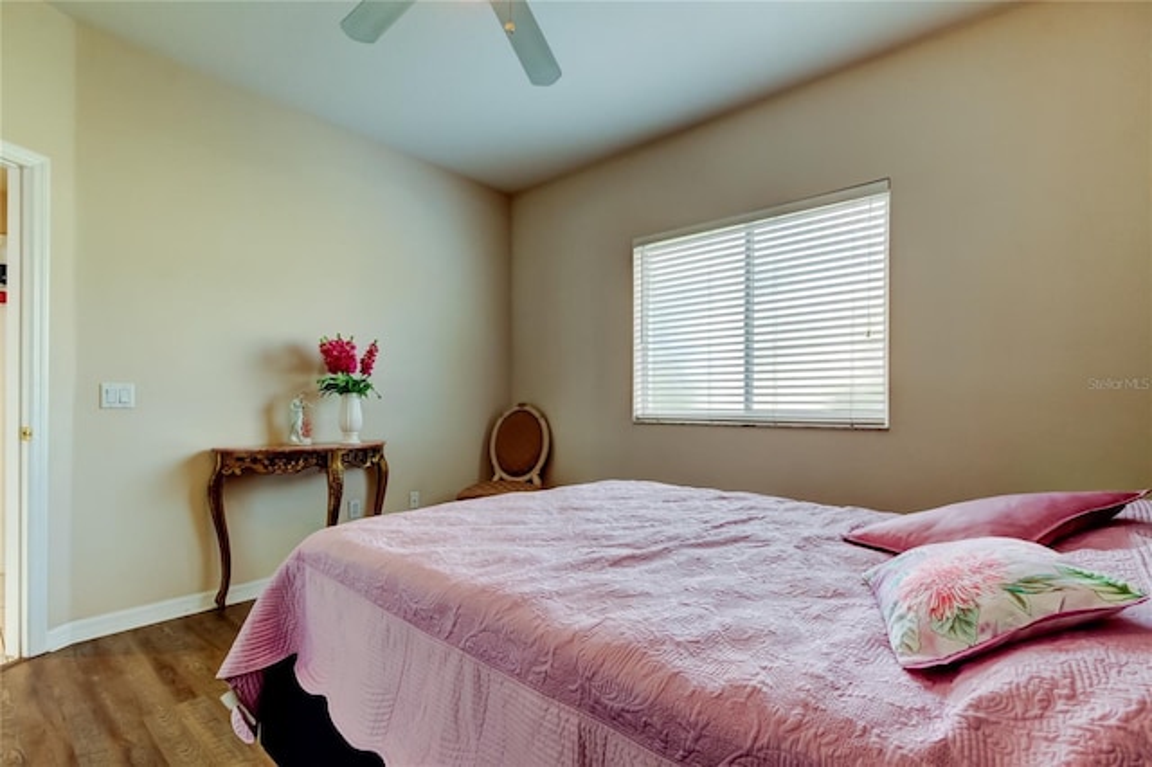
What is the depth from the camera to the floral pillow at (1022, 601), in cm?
76.1
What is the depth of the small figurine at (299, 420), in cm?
301.4
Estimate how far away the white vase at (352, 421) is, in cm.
309.4
